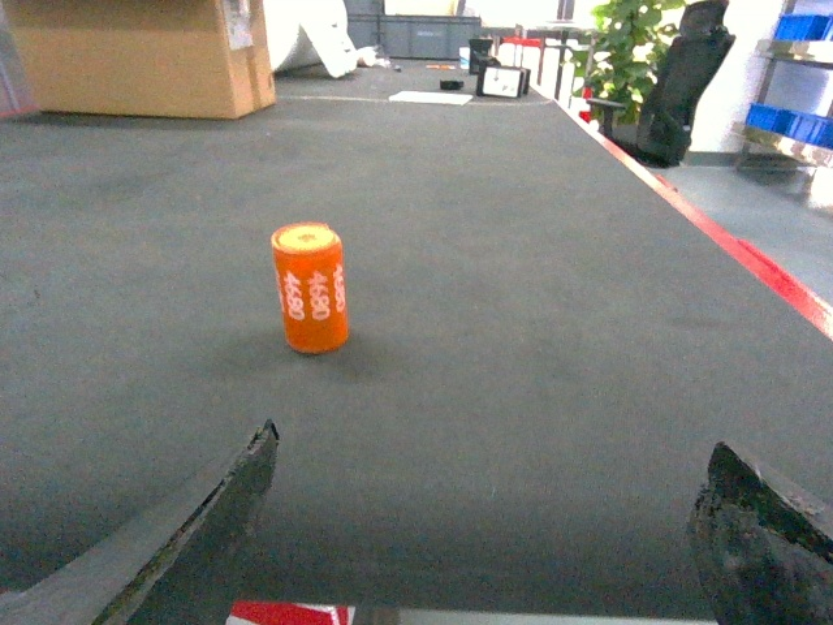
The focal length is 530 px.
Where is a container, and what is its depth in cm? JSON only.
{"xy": [307, 253], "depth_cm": 33.0}
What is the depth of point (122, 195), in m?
0.678
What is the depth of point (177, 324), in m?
0.401
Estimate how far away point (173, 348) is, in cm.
37.4
